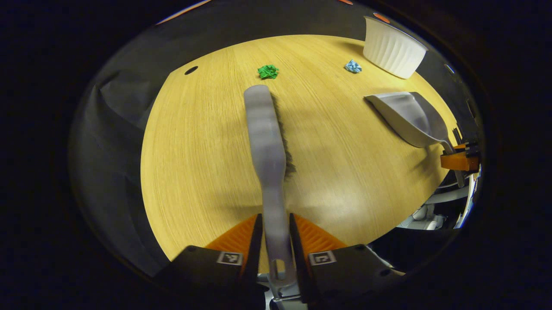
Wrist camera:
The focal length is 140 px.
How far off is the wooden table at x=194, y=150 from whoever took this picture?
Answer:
8.7in.
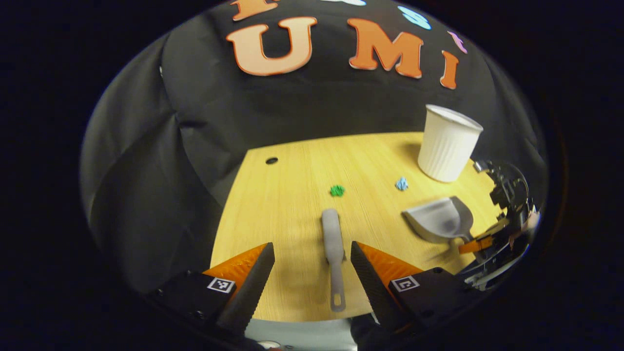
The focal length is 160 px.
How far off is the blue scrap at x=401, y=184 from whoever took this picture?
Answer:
14.7in.
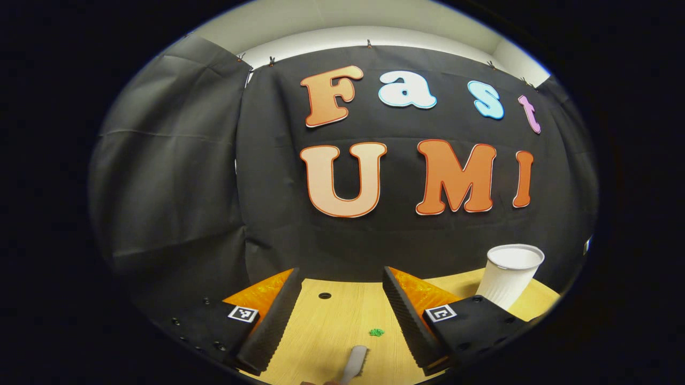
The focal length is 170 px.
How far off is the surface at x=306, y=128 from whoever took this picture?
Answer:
27.8in.
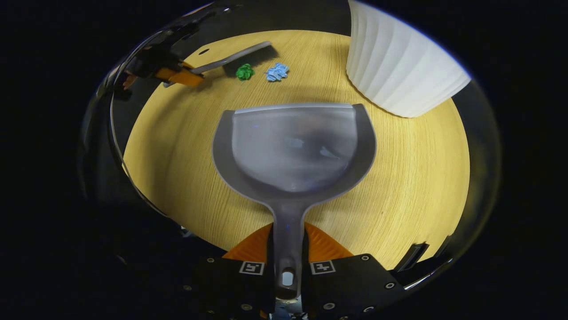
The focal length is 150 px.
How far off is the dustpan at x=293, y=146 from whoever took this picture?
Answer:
7.3in.
